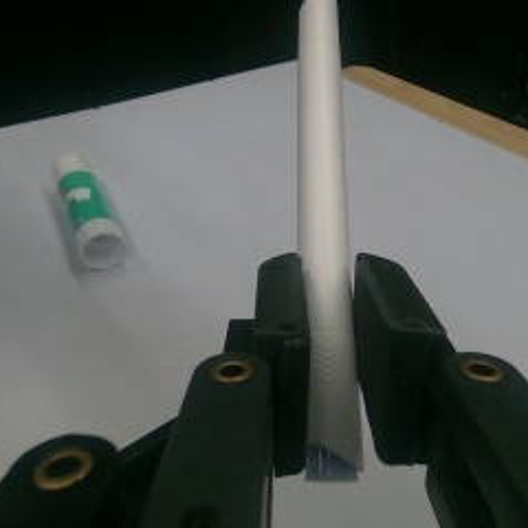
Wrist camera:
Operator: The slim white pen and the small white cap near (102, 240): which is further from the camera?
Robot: the small white cap
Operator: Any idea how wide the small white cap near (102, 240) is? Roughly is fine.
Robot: about 2 centimetres
